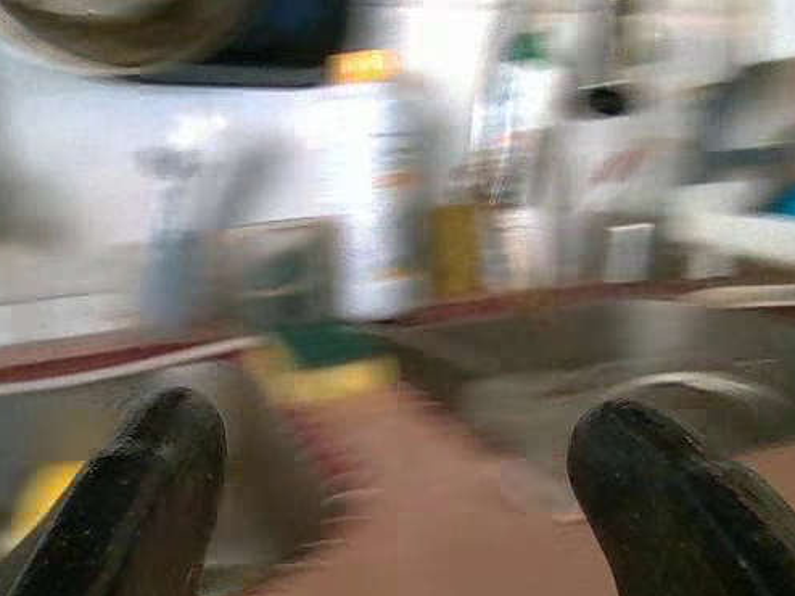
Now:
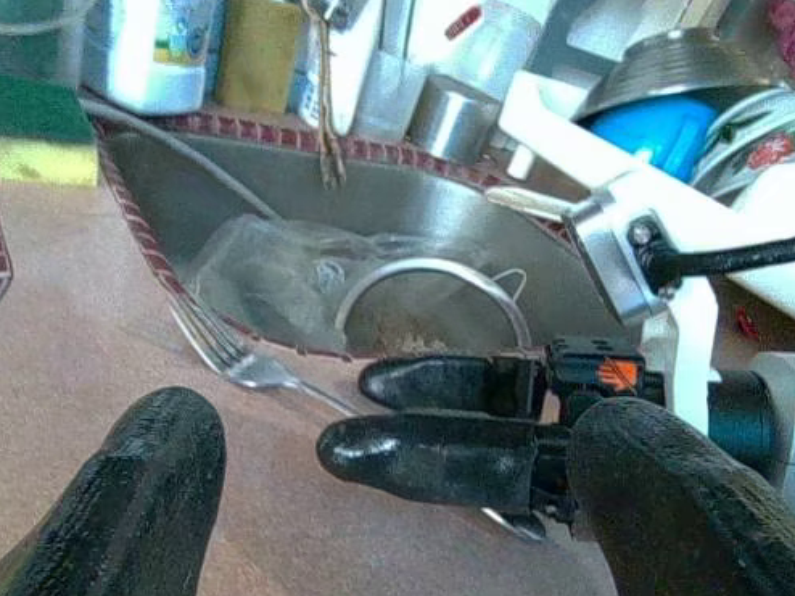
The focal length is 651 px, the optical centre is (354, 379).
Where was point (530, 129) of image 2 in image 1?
[712, 232]
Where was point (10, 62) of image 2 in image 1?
[290, 313]
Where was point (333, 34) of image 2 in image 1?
[508, 213]
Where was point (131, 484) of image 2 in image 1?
on the gripper
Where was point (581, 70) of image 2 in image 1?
[743, 165]
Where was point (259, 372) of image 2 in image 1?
hidden
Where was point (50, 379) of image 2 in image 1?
[441, 544]
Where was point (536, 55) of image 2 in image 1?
[695, 168]
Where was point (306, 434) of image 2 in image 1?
hidden
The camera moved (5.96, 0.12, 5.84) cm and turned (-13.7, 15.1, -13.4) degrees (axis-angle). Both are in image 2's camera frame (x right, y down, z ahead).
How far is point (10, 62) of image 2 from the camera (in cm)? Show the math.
In image 1: (290, 313)
Lens distortion: small
Without the rotation = (290, 313) rotated by (13.7, -15.1, 13.4) degrees = (139, 103)
Shift in x = 139 − 10 = 129 px
Pixels from centre = 139 − 354 = -215 px
Depth = (focal length × move right − pixels from centre × move ahead) ÷ shift = (651 × 5.96 − (-215) × 5.84) ÷ 129 = (3879.96 − (-1255.6)) ÷ 129 = 5135.56 ÷ 129 = 39.8 cm
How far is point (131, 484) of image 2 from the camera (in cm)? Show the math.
In image 1: it moves with the camera, so can't triangulate
Depth ≈ 7.4 cm
